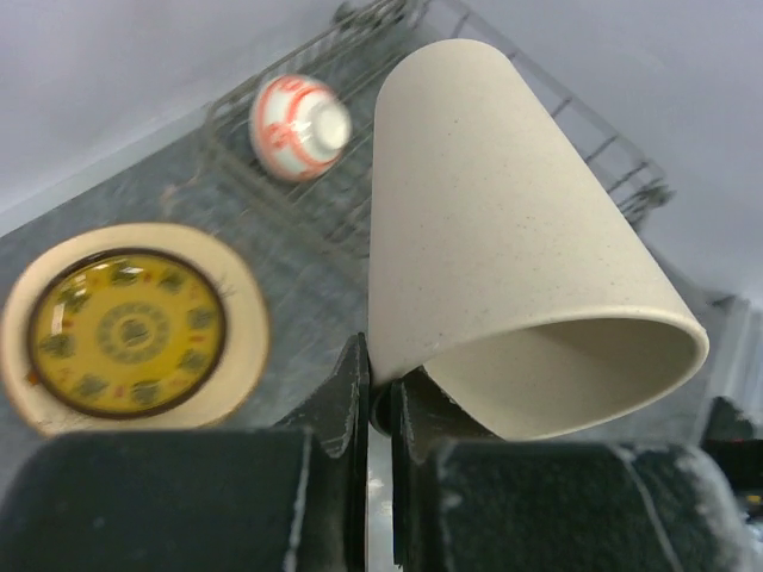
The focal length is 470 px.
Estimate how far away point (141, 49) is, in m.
0.42
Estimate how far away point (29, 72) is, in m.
0.36
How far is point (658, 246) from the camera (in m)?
0.73
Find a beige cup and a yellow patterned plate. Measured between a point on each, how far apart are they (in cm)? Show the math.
Beige cup: pixel (515, 285), depth ≈ 9.6 cm
Yellow patterned plate: pixel (141, 318), depth ≈ 40.0 cm
Offset in the image plane ≈ 24.0 cm
Depth offset = 40.0 − 9.6 = 30.4 cm
Distance = √(offset in the image plane² + depth offset²) = √(24.0² + 30.4²) = 38.7 cm
